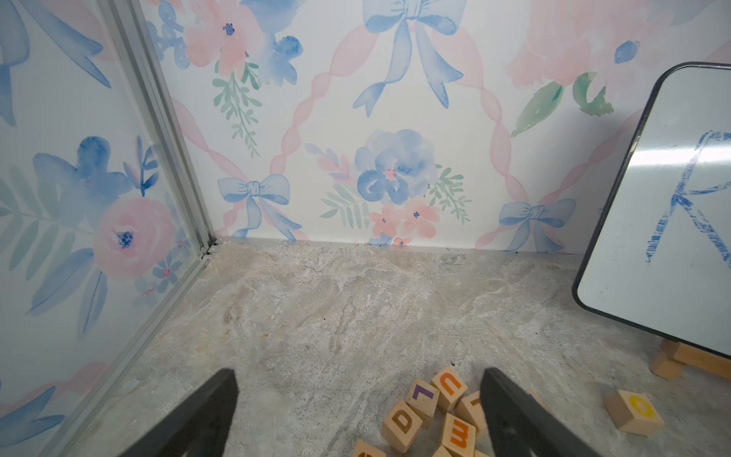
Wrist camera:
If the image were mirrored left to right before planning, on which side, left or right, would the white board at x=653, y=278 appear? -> left
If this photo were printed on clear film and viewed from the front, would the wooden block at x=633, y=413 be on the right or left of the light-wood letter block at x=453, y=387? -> right
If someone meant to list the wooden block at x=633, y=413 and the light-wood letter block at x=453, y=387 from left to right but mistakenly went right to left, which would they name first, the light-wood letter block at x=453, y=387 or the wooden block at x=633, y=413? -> the wooden block
